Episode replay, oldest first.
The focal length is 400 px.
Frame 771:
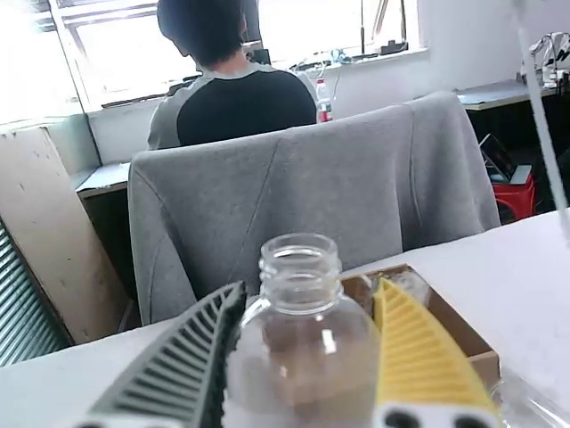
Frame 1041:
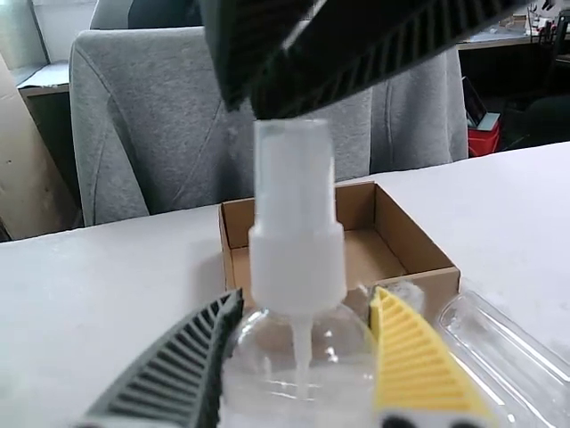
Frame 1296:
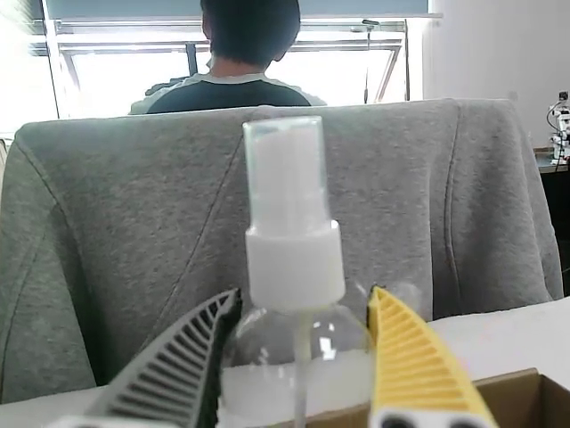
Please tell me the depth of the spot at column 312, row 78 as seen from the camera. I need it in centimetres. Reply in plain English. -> Seen from the camera, the spot at column 312, row 78 lies at a depth of 281.3 cm.
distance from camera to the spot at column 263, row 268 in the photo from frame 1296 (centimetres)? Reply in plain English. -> In camera coordinates, the spot at column 263, row 268 in the photo from frame 1296 has a depth of 12.8 cm.
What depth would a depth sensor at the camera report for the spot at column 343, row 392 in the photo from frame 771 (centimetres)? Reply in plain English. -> The distance between the lens and the spot at column 343, row 392 in the photo from frame 771 is 10.1 cm.
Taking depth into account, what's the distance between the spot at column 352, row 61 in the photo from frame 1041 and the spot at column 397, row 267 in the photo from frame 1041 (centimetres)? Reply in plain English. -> The vector from the spot at column 352, row 61 in the photo from frame 1041 to the spot at column 397, row 267 in the photo from frame 1041 has a length of 33.1 cm.
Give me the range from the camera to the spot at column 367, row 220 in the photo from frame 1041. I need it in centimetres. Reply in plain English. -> The spot at column 367, row 220 in the photo from frame 1041 has a depth from the camera of 46.6 cm.
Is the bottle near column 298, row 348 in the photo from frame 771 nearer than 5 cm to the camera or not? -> No
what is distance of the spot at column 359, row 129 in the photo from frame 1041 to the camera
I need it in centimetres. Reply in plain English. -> In camera coordinates, the spot at column 359, row 129 in the photo from frame 1041 has a depth of 52.5 cm.
